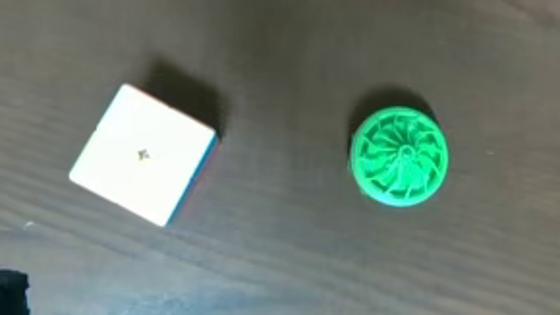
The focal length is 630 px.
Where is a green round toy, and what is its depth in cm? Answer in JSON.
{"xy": [400, 151], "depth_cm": 32.8}
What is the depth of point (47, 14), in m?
0.345
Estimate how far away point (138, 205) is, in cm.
28.5
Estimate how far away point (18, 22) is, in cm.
34.3
